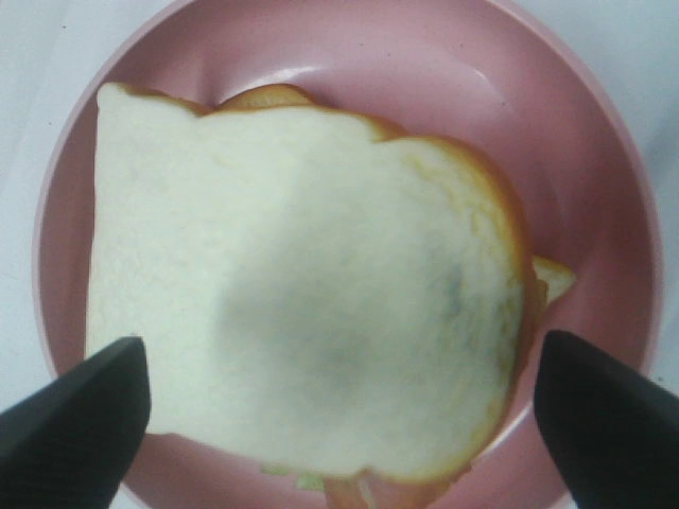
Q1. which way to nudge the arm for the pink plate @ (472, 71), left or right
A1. right

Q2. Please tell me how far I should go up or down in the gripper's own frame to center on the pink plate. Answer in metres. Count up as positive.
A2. 0.060

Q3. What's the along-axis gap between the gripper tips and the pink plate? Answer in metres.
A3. 0.082

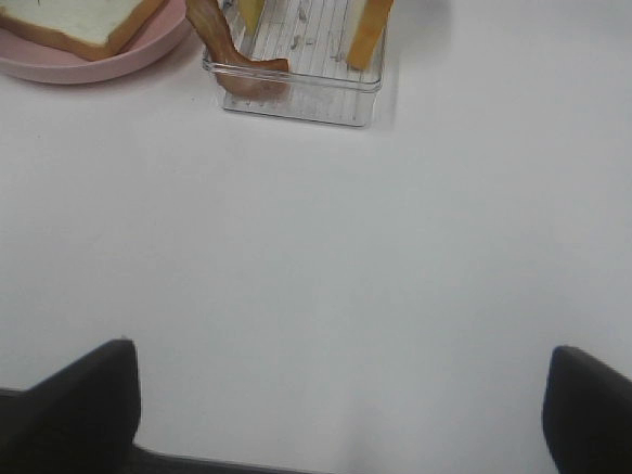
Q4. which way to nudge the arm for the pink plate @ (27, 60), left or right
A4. left

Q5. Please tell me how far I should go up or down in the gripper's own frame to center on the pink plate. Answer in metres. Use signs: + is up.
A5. 0.051

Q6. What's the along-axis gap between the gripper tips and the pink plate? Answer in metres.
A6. 0.361

